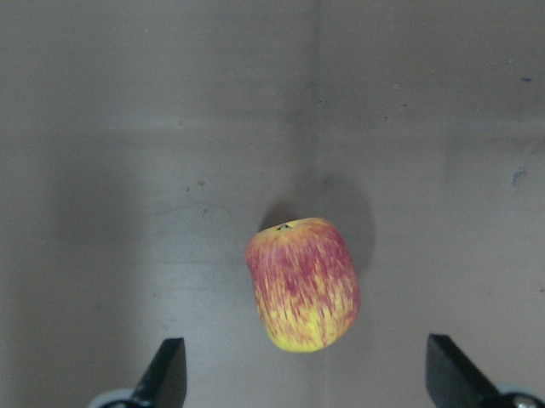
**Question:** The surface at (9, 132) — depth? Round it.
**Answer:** 0.25 meters

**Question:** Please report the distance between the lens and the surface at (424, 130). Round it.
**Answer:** 0.25 meters

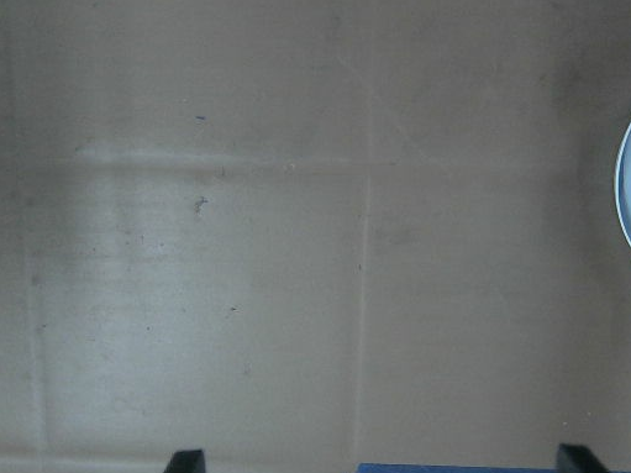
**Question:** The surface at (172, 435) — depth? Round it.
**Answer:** 0.45 meters

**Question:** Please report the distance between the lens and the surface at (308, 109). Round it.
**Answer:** 0.41 meters

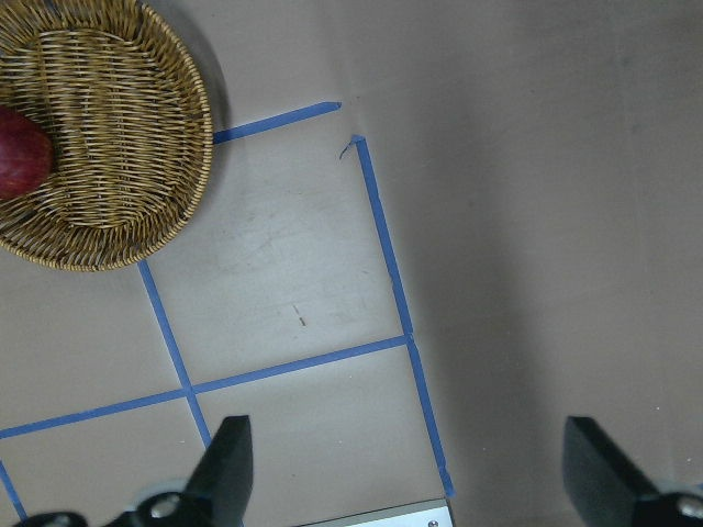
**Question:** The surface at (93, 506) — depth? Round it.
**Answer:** 0.56 meters

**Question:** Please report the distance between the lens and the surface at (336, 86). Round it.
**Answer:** 0.45 meters

